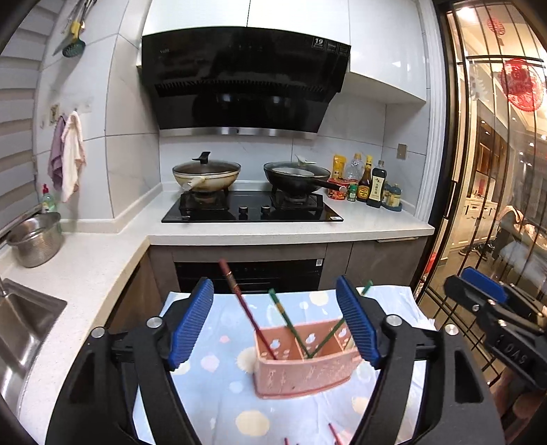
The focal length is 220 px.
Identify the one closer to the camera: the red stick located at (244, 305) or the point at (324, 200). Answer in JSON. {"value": "red stick located at (244, 305)"}
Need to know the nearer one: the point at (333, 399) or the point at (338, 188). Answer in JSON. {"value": "point at (333, 399)"}
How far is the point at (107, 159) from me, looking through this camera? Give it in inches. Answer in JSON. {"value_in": 21.6}
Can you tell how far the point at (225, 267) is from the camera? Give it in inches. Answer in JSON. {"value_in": 10.6}
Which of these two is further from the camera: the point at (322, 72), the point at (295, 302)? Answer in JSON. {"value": "point at (322, 72)"}
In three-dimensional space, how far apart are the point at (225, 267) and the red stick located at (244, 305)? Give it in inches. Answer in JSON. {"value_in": 2.2}
